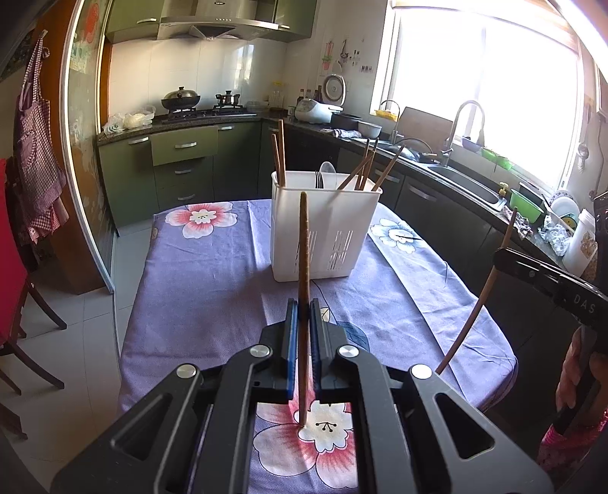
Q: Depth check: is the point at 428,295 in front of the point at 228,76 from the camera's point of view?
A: Yes.
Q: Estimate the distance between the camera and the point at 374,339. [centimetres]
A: 29.0
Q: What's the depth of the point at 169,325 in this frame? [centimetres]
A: 26.3
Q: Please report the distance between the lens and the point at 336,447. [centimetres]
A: 17.3
